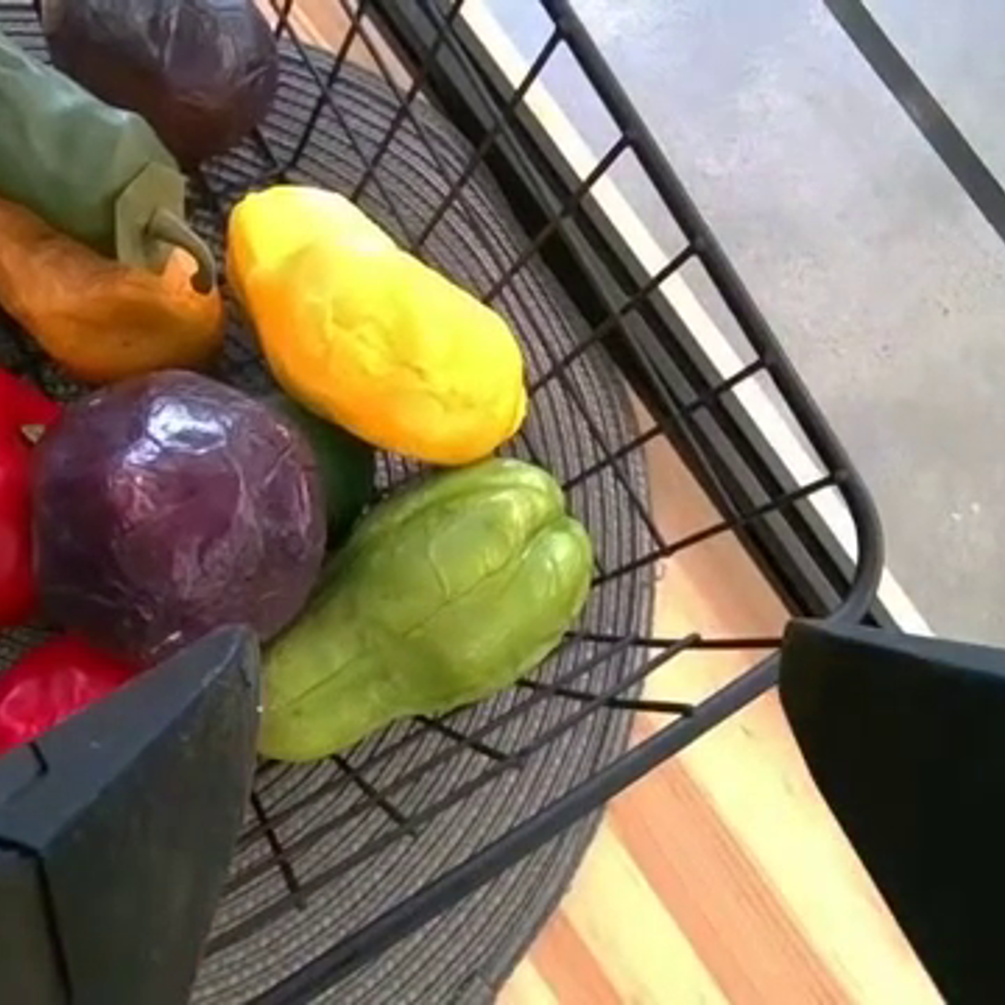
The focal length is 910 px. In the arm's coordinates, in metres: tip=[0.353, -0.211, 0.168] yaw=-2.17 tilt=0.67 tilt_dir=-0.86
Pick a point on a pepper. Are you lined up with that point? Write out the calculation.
Pepper: pixel (68, 154)
Where the gripper would land if lowered straight down: (382, 716)
Offset right in the picture ~ -0.082 m
Offset up in the picture ~ 0.122 m
Picture right, in the arm's axes = (cos(yaw), sin(yaw)) = (cos(-2.17), sin(-2.17)) = (-0.564, -0.826)
Picture up, in the arm's axes = (-sin(yaw), cos(yaw)) = (0.826, -0.564)
Move = offset right * picture right + offset up * picture up = -0.082 * (-0.564, -0.826) + 0.122 * (0.826, -0.564) = (0.147, -0.001) m
Target = tip + move = (0.353, -0.211) + (0.147, -0.001) = (0.500, -0.212) m
Length of the move = sqrt(0.147**2 + (-0.001)**2) = 0.147 m
Lined up (within 0.02 m)? 0.147 >= 0.02, so no
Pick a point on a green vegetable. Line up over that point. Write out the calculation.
Green vegetable: pixel (445, 604)
Where the gripper would land if lowered straight down: (382, 716)
Offset right in the picture ~ 0.013 m
Offset up in the picture ~ 0.026 m
Picture right, in the arm's axes = (cos(yaw), sin(yaw)) = (cos(-2.17), sin(-2.17)) = (-0.564, -0.826)
Picture up, in the arm's axes = (-sin(yaw), cos(yaw)) = (0.826, -0.564)
Move = offset right * picture right + offset up * picture up = 0.013 * (-0.564, -0.826) + 0.026 * (0.826, -0.564) = (0.014, -0.025) m
Target = tip + move = (0.353, -0.211) + (0.014, -0.025) = (0.367, -0.236) m
Length of the move = sqrt(0.014**2 + (-0.025)**2) = 0.029 m
Lined up to begin with (within 0.02 m)? 0.029 >= 0.02, so no
